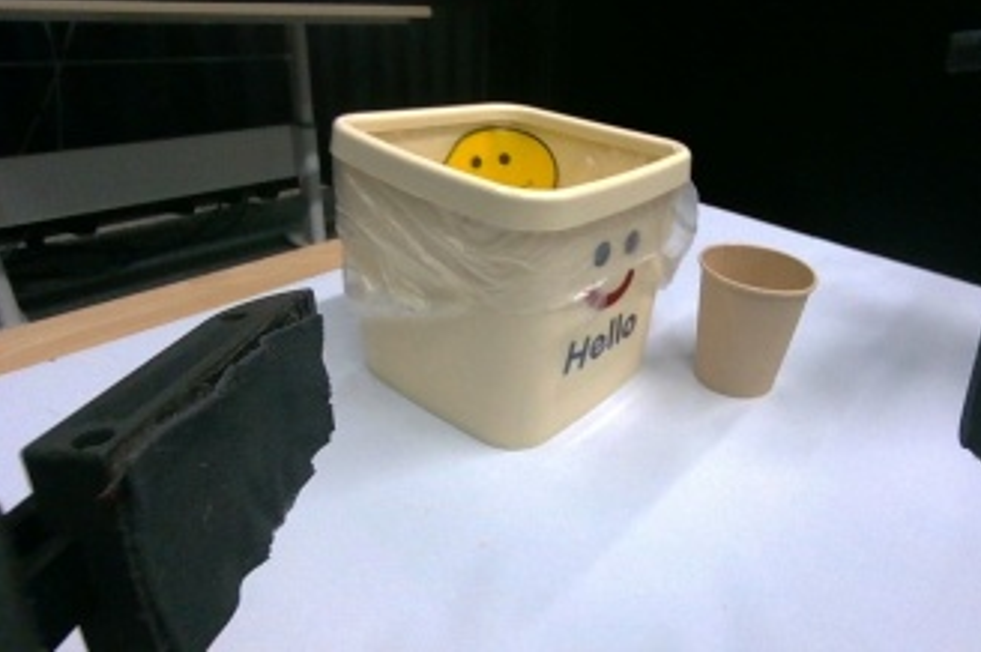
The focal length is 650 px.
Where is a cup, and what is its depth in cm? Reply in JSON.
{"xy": [755, 321], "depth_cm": 38.5}
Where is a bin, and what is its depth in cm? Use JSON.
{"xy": [509, 285], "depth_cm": 30.4}
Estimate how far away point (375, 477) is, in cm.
32.4
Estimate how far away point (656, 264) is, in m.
0.387
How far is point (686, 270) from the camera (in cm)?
59.5
